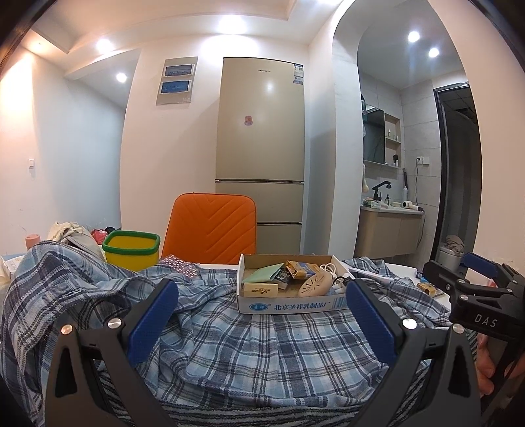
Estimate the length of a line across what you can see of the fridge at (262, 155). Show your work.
Real size ~ 51.9 cm
Opposite edges: (215, 153), (304, 157)
Size in pixels = sqrt((304 - 215)**2 + (157 - 153)**2) = 89 px
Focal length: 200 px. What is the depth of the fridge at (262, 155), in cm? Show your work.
Distance from the camera = focal length * real size / size in pixels = 200 * 51.9 / 89 = 116.6 cm
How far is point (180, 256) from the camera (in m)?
0.735
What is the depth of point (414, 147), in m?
1.672
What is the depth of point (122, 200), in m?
1.484
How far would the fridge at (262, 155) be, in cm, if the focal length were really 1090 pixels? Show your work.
Distance from the camera = focal length * real size / size in pixels = 1090 * 51.9 / 89 = 635.6 cm
